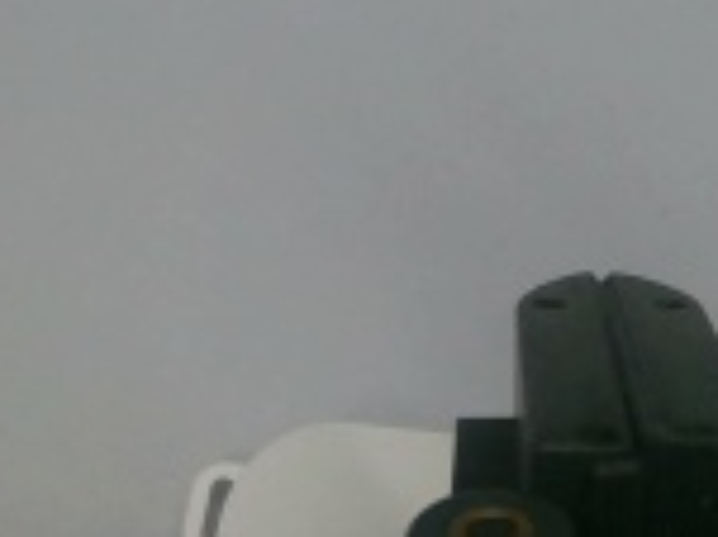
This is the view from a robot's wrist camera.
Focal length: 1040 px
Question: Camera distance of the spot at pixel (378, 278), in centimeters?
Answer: About 19.8 centimeters.

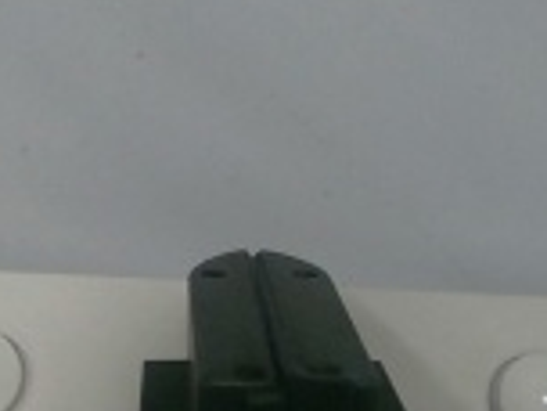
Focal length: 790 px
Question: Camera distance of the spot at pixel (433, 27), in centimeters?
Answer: About 18.3 centimeters.

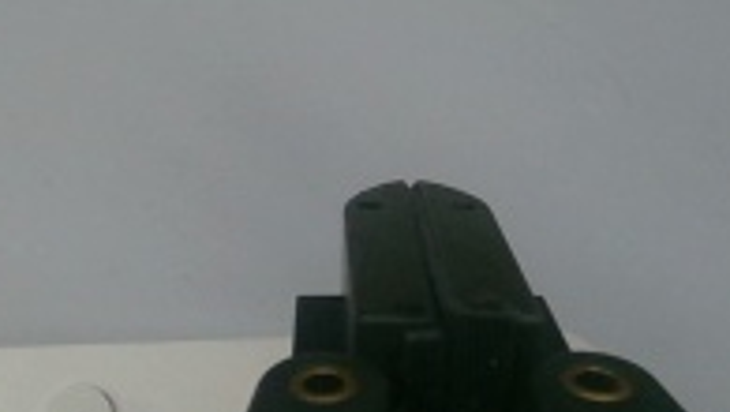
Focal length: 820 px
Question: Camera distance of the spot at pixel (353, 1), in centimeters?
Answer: About 26.6 centimeters.

